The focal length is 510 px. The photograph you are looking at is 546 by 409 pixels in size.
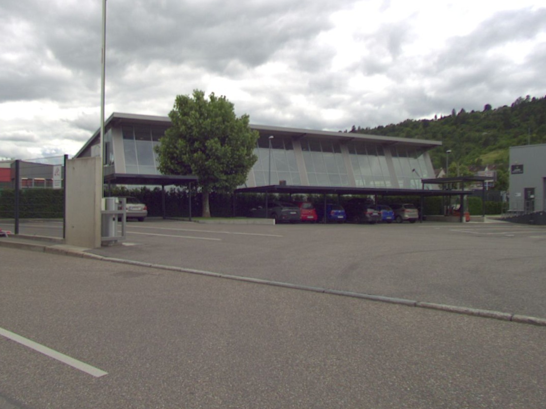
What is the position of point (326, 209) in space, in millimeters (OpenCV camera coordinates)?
(3764, 319, 37458)

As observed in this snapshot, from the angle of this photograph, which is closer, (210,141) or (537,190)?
(210,141)

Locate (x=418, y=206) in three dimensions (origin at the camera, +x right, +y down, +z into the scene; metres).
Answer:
(13.35, 0.11, 49.58)

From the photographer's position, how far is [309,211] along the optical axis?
3618cm

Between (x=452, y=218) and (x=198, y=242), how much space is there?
3677cm

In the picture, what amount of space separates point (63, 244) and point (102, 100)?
11.8ft

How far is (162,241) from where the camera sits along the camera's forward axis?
14179 millimetres

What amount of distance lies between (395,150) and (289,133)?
58.6ft

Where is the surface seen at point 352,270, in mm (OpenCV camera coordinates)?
(1352, 1117, 9164)

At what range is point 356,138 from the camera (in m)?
65.2

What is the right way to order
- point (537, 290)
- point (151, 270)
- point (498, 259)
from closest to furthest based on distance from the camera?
point (537, 290) < point (151, 270) < point (498, 259)

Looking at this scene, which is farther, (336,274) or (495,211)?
(495,211)

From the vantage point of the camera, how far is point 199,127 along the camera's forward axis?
1296 inches

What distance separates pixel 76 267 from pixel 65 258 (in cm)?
130

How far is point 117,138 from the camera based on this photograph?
4891 centimetres

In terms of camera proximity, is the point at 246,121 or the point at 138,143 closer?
the point at 246,121

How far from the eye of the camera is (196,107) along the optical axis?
1343 inches

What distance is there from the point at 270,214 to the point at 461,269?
25346 mm

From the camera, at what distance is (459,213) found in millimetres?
47417

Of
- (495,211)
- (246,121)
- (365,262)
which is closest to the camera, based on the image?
(365,262)

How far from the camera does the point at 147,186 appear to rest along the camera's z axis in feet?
109

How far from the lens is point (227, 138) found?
114 ft

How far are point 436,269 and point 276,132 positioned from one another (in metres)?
50.3
